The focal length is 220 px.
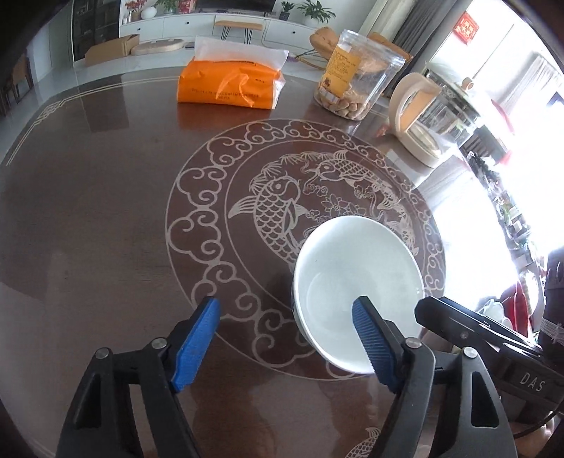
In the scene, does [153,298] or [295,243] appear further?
[295,243]

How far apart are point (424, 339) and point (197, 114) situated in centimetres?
39.7

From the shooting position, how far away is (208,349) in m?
0.14

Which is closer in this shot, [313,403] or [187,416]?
[187,416]

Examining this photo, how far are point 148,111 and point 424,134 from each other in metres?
0.48

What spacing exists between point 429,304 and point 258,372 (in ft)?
0.42

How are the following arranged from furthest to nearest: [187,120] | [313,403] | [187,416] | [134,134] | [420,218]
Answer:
[420,218] → [187,120] → [134,134] → [313,403] → [187,416]

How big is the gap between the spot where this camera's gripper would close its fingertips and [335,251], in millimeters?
56

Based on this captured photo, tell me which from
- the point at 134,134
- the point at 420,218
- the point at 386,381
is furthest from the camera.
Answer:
the point at 420,218

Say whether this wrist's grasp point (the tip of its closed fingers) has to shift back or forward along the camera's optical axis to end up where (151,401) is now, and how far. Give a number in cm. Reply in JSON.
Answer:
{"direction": "back", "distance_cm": 9.0}

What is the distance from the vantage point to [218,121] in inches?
9.38

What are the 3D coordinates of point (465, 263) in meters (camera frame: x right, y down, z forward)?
(0.310, 0.037, 0.277)

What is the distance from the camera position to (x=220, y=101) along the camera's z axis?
0.25m

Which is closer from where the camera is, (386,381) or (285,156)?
(386,381)

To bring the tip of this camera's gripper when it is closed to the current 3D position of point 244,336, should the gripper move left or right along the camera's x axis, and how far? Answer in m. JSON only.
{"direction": "left", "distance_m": 0.031}

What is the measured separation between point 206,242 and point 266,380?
0.12 meters

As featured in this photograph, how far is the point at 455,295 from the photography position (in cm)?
23.9

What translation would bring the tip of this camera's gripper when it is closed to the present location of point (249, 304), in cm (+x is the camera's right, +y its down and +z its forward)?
(-2.8, 1.4, 3.2)

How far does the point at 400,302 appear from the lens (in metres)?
0.16

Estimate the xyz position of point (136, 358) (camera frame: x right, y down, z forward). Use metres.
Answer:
(-0.055, 0.043, 0.057)

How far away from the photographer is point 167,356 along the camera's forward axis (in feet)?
0.21

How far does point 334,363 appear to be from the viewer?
0.11 meters

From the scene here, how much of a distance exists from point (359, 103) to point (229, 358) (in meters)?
0.40

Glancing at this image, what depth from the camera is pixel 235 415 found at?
12.2 cm

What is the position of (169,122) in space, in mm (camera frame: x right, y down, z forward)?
(-148, -152, 218)

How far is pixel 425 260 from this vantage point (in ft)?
0.80

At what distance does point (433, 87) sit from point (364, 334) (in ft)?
1.34
